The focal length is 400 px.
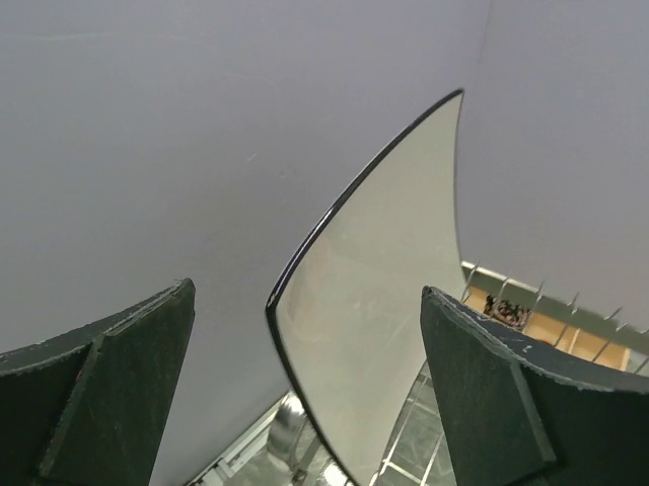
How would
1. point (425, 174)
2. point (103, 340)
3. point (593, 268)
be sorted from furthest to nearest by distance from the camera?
point (593, 268) → point (425, 174) → point (103, 340)

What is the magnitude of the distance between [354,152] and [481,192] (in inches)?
14.96

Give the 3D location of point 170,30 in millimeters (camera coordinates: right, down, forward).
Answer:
(-107, -152, 278)

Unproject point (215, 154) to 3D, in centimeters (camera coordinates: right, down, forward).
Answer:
(-9.7, -8.2, 35.6)

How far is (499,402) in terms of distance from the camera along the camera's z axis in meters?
0.081

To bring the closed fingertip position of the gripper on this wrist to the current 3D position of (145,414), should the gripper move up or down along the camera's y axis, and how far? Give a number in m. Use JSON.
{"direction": "down", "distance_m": 0.029}

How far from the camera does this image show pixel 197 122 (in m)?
0.327

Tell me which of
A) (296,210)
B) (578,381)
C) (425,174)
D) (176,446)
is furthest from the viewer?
(176,446)

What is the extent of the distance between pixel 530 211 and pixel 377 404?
0.577m

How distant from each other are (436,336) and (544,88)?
0.610 metres

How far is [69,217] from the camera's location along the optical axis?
28.7 centimetres

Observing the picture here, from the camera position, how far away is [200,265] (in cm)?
40.7

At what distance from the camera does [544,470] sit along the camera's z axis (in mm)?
69

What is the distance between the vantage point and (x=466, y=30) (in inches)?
22.04

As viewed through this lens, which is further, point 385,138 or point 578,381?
point 385,138

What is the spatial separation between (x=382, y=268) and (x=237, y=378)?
15.70 inches

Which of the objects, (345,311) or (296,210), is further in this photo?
(296,210)

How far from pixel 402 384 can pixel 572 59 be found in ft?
1.702

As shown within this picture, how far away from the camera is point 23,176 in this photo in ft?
0.834

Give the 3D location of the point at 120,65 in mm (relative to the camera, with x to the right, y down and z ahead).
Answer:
(-137, -122, 264)

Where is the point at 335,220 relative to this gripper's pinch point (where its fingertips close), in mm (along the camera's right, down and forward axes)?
(12, -30, 40)

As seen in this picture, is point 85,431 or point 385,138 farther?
point 385,138

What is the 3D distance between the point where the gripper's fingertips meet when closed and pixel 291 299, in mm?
19

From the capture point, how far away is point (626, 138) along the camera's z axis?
548mm

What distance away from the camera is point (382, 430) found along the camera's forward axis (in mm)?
295

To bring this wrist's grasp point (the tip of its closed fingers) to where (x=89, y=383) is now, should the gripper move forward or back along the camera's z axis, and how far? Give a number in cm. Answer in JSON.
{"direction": "back", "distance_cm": 6.6}

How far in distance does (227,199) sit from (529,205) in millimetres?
566
